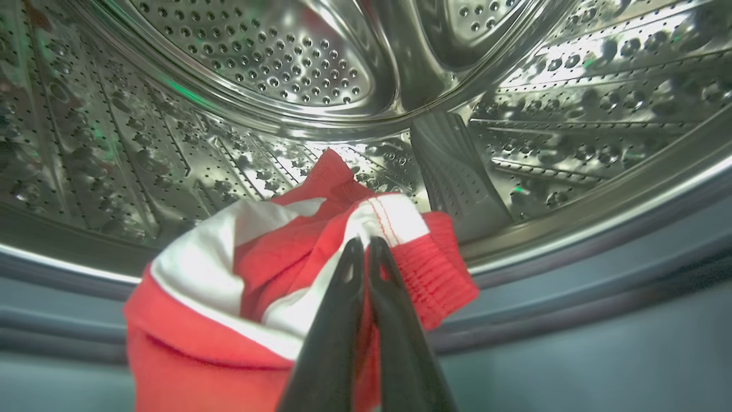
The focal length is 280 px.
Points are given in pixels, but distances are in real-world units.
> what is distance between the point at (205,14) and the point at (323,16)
Close to 11.5 cm.
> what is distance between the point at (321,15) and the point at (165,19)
Close to 15.2 cm.
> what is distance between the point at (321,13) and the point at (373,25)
Close to 5.3 cm.
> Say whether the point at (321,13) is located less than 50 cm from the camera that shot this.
yep
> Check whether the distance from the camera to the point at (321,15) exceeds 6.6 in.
yep
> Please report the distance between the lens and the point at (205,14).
The depth is 26.4 cm.
